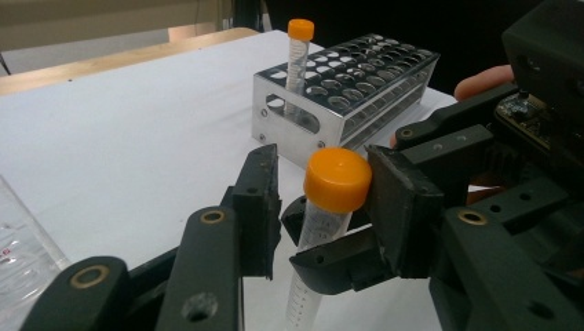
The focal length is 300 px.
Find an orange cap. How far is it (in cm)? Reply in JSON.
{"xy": [338, 181], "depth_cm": 9.1}
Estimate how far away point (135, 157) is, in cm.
28.6
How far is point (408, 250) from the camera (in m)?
0.072
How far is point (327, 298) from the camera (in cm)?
20.2
